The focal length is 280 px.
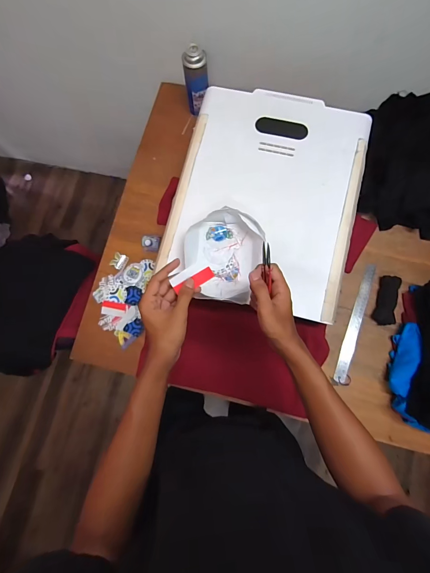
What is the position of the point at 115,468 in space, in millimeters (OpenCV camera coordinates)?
(-131, 240, 366)

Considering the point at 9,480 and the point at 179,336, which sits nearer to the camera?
the point at 179,336

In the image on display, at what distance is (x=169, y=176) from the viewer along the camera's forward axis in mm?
852

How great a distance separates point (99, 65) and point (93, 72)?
5.9cm

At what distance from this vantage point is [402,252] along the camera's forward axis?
0.763 meters

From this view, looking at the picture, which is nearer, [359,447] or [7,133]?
[359,447]

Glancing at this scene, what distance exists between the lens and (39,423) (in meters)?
1.428

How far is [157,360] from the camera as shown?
16.12 inches

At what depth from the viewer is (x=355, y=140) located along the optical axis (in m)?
0.633

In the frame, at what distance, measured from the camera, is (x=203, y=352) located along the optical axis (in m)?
0.747

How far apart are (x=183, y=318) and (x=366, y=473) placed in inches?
12.83

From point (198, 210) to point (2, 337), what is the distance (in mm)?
878

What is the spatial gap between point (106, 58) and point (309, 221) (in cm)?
193.1

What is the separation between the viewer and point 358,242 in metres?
0.767

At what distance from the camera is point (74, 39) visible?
1.668 m

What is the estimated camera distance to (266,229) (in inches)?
25.08

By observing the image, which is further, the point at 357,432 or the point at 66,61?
the point at 66,61

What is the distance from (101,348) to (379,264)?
790 millimetres

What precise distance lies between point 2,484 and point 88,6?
261.0 centimetres

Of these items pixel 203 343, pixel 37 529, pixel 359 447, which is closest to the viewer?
pixel 359 447

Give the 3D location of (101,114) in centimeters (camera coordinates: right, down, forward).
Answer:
(-79.1, -119.7, 193.9)

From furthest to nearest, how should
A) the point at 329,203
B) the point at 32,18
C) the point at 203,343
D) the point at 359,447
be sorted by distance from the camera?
1. the point at 32,18
2. the point at 203,343
3. the point at 329,203
4. the point at 359,447

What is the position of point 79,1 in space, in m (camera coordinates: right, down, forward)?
(-0.767, -1.609, 1.575)
